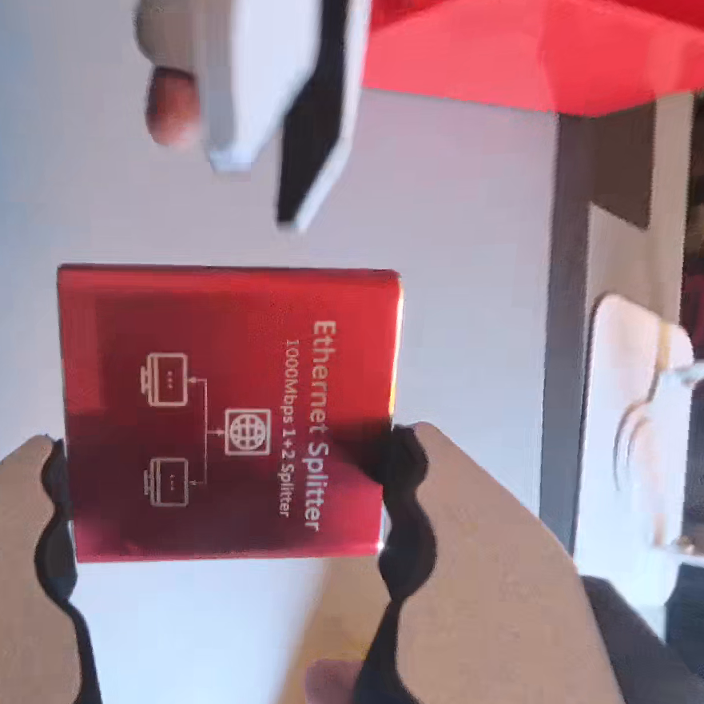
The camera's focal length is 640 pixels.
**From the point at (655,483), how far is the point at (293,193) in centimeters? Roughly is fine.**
It comes to 47 centimetres.

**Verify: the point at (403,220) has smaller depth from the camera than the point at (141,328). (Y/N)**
N

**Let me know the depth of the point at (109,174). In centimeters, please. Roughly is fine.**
About 25 centimetres.

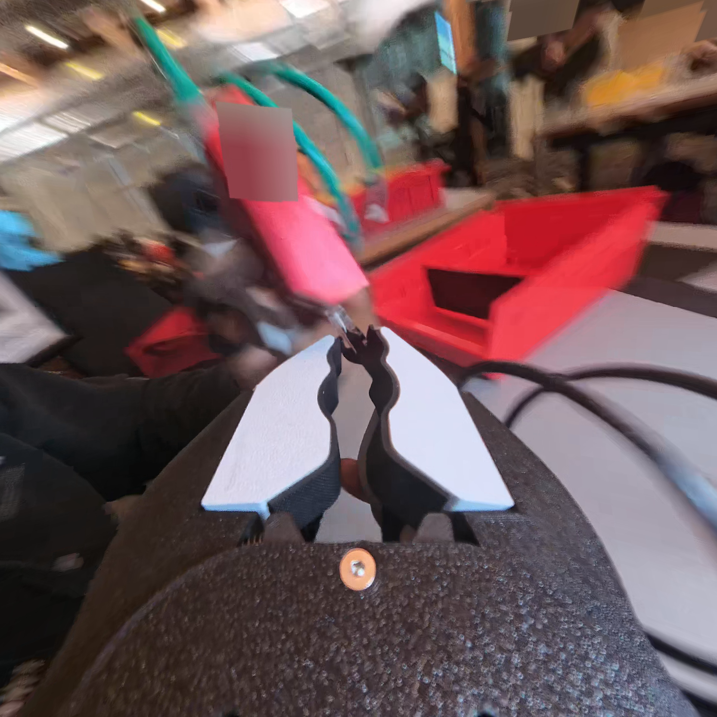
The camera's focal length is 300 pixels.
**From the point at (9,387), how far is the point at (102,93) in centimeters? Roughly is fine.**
It comes to 590 centimetres.

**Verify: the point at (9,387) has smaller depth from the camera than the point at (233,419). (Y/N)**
N

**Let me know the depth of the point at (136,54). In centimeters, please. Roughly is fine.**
About 375 centimetres.

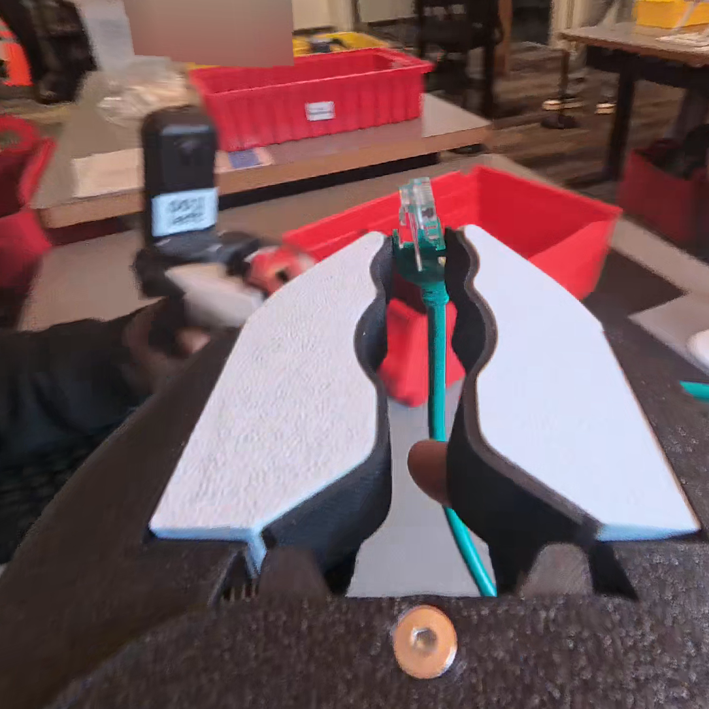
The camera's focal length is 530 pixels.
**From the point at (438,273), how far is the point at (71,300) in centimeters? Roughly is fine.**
It comes to 67 centimetres.

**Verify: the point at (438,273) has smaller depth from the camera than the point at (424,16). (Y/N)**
Y

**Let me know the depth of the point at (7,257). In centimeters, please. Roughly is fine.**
About 79 centimetres.

